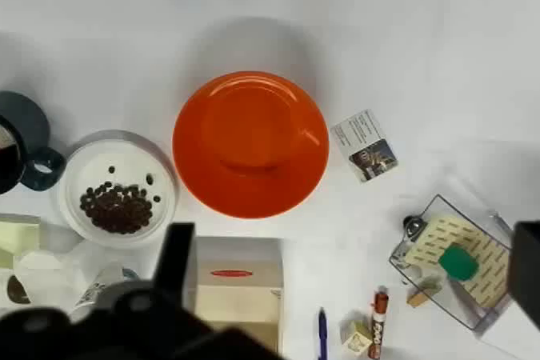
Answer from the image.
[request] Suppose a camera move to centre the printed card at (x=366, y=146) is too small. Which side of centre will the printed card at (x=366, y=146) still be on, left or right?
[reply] Right
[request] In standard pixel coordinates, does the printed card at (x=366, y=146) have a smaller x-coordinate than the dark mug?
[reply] No
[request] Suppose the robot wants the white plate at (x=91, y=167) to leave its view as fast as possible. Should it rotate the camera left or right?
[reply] Right
